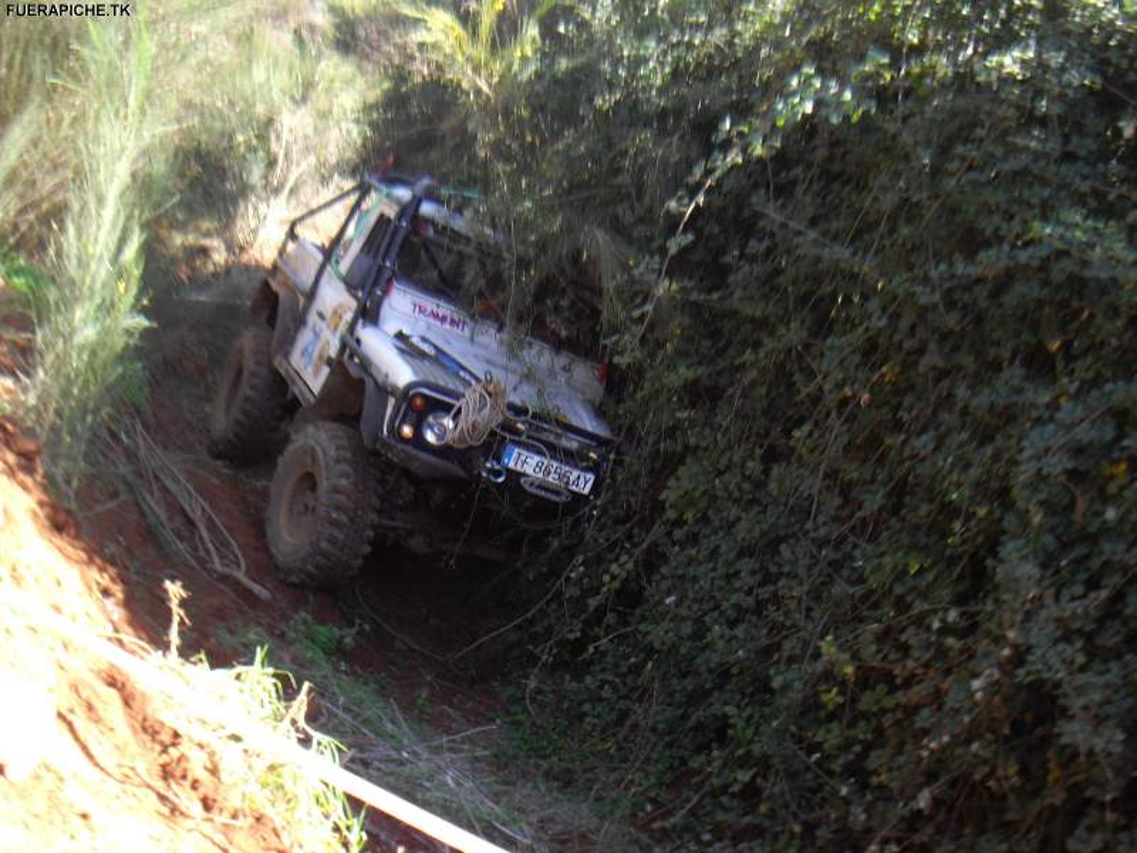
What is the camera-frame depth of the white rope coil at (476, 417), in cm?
555.9
